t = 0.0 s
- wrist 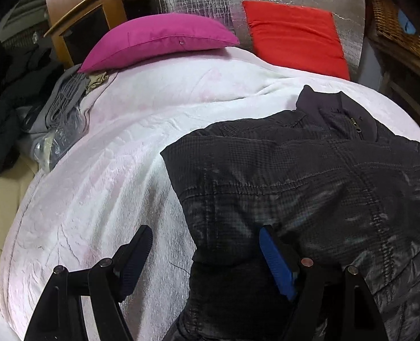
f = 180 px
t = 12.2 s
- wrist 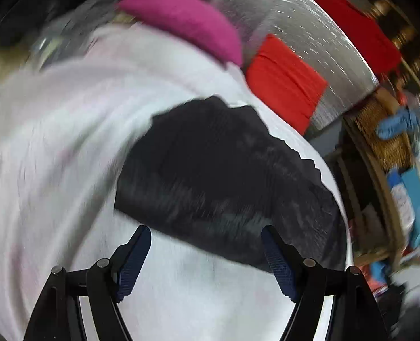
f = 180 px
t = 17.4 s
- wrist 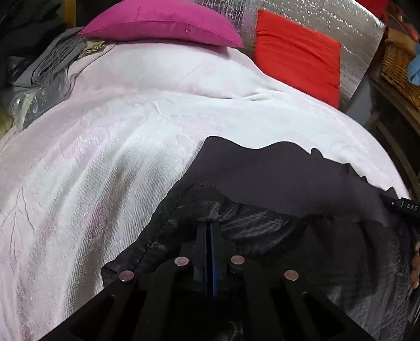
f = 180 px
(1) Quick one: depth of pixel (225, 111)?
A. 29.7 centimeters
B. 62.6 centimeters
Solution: A. 29.7 centimeters
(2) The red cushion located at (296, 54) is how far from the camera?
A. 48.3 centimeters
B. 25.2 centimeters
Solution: A. 48.3 centimeters
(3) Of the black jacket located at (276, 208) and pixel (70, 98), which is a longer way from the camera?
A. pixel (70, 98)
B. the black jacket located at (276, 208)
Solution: A. pixel (70, 98)
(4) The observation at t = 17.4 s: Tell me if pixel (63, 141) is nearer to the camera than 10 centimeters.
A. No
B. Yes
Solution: A. No
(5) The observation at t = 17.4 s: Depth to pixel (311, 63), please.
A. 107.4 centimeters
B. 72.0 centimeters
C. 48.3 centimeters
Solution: C. 48.3 centimeters
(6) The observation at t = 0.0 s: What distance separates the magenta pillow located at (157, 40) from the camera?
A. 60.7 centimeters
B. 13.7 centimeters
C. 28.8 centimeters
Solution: C. 28.8 centimeters
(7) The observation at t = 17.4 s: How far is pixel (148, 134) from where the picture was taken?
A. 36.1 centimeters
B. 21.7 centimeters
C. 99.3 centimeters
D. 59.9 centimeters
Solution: B. 21.7 centimeters
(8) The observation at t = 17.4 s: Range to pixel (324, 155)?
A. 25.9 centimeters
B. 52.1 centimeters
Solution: A. 25.9 centimeters
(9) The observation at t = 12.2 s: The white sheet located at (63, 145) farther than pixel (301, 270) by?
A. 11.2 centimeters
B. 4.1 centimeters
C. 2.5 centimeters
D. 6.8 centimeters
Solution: A. 11.2 centimeters
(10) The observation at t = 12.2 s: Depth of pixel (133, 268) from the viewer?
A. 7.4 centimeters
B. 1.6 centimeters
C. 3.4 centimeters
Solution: A. 7.4 centimeters
